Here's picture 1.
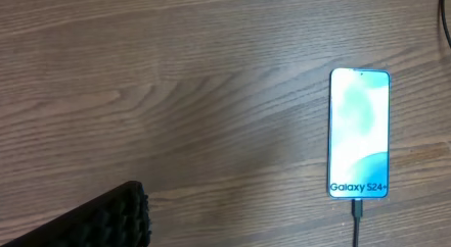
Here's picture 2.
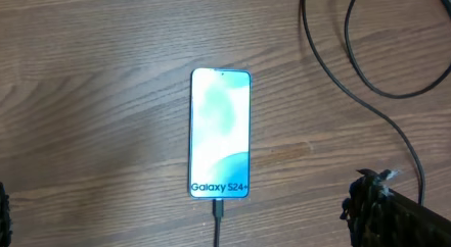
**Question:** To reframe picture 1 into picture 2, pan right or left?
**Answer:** right

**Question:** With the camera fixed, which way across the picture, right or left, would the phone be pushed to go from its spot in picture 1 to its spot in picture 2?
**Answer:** left

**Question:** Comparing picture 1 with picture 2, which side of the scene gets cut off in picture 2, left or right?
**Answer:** left

